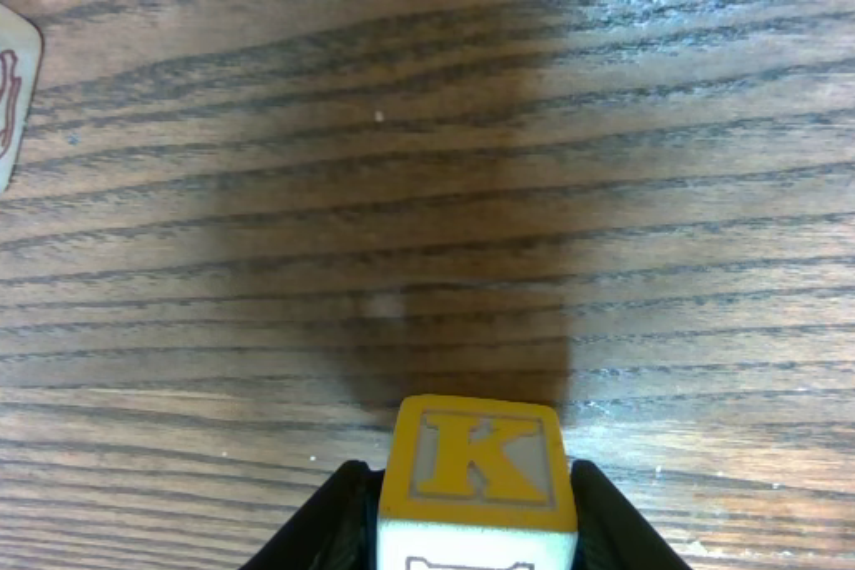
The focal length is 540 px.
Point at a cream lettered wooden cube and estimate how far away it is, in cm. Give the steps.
Location: (477, 504)
Opposite edges: (381, 496), (571, 496)
Span in the image = 571 - 381 = 190 px
True span ≈ 2.8 cm
Distance = focal length * true span / span in the image = 540 * 2.8 / 190 = 8.0 cm
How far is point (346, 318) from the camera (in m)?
0.098
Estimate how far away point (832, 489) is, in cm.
10.9
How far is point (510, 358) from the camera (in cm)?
10.0
